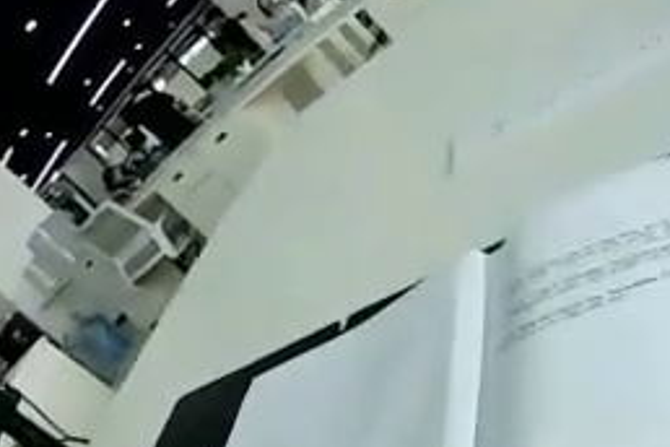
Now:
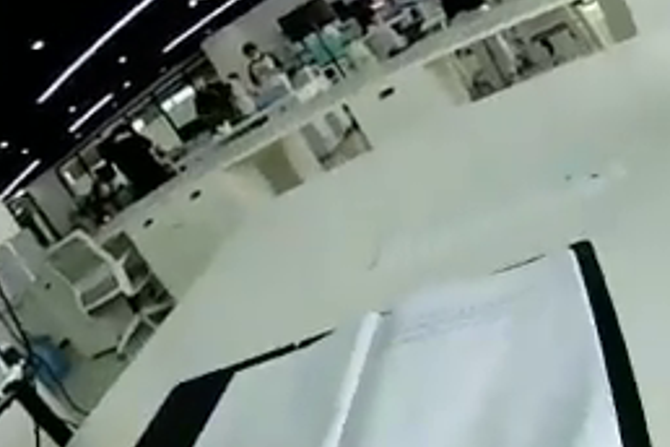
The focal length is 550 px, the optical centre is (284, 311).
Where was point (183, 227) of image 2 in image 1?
[212, 175]
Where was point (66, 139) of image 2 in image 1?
[88, 113]
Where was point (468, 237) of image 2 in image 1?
[599, 99]
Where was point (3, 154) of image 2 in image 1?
[26, 142]
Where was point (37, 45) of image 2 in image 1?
[31, 26]
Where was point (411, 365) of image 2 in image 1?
[595, 379]
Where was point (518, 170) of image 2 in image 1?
[629, 0]
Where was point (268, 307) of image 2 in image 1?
[297, 261]
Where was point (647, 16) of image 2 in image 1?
out of view
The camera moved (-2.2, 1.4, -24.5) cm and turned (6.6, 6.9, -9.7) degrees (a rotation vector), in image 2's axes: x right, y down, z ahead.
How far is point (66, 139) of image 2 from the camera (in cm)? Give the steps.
Same point in image 1: (88, 113)
Lens distortion: too large to triangulate
Depth by eye ≈ 550.9 cm
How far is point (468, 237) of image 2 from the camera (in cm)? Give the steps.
Same point in image 1: (599, 99)
Lens distortion: too large to triangulate
Depth by eye ≈ 55.3 cm
